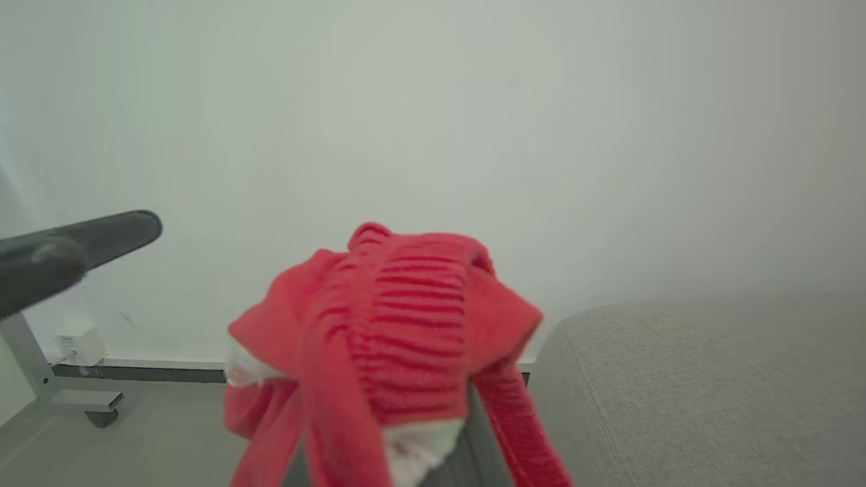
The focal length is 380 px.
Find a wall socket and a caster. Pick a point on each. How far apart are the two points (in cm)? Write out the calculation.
Wall socket: pixel (82, 344), depth ≈ 88.1 cm
Caster: pixel (86, 399), depth ≈ 79.5 cm
Difference in the image plane ≈ 12.8 cm
Depth difference = 88.1 − 79.5 = 8.6 cm
Distance = √(difference in the image plane² + depth difference²) = √(12.8² + 8.6²) = 15.4 cm
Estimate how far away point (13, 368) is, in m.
0.75
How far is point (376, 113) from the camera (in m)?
0.64
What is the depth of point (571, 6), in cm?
53.9
